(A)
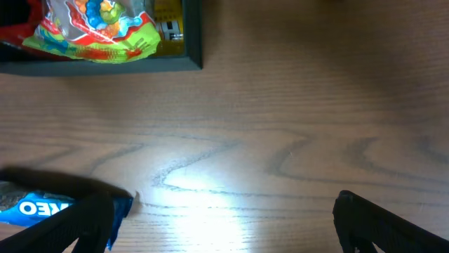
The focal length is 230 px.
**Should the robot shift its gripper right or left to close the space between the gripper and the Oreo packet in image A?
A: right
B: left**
B: left

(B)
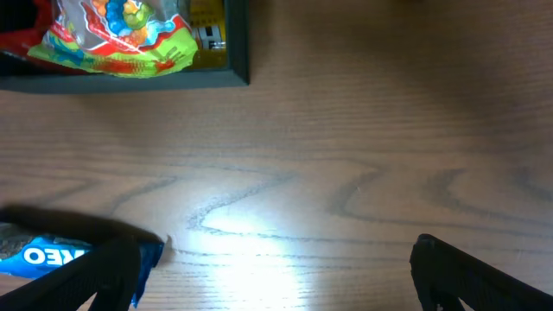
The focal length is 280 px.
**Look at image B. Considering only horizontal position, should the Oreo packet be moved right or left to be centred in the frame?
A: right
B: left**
A: right

